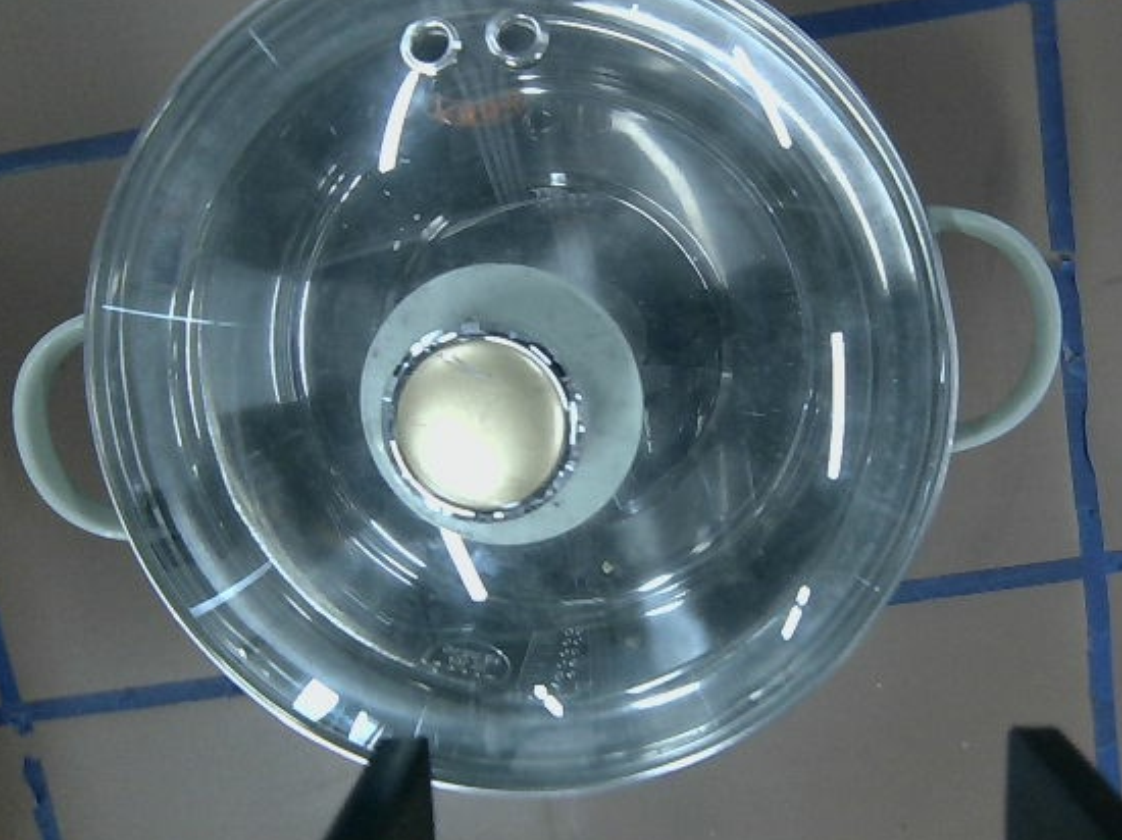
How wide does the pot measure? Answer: 249 millimetres
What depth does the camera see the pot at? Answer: 217 millimetres
